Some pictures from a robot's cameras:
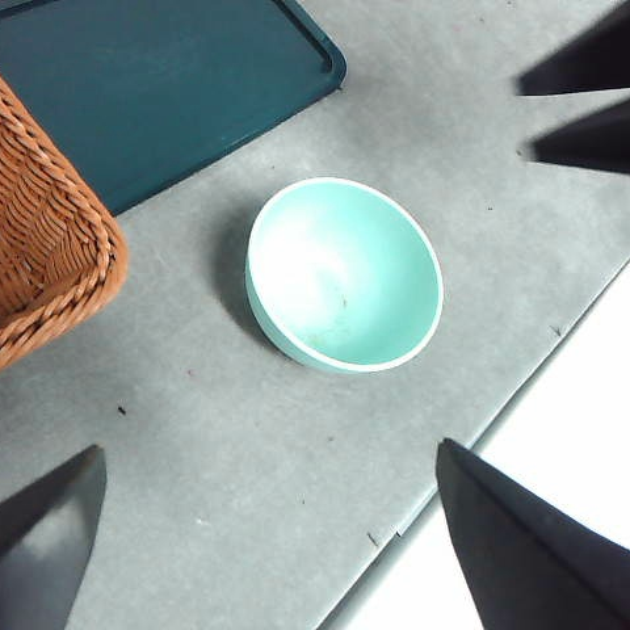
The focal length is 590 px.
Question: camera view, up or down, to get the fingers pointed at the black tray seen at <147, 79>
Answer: up

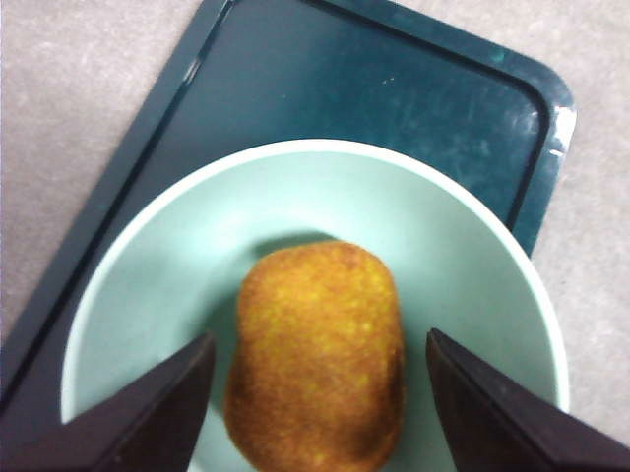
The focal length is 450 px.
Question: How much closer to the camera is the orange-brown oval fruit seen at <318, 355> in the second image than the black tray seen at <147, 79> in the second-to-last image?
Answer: 284 millimetres

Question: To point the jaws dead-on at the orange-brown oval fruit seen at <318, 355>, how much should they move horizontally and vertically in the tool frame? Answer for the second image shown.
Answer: left 2 millimetres, then down 0 millimetres

